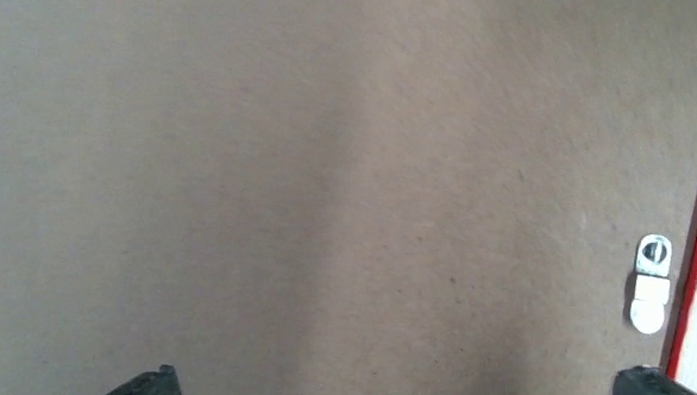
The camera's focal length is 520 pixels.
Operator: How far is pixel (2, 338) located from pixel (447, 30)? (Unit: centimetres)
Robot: 19.7cm.
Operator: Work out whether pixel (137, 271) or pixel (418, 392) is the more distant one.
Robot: Pixel (137, 271).
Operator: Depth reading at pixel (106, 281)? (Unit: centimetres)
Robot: 18.9cm.
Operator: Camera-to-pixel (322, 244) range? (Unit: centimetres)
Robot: 16.1cm.
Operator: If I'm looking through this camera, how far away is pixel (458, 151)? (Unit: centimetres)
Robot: 15.4cm.
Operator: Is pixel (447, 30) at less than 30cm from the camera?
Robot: Yes.
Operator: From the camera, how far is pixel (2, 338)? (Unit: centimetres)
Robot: 20.2cm.
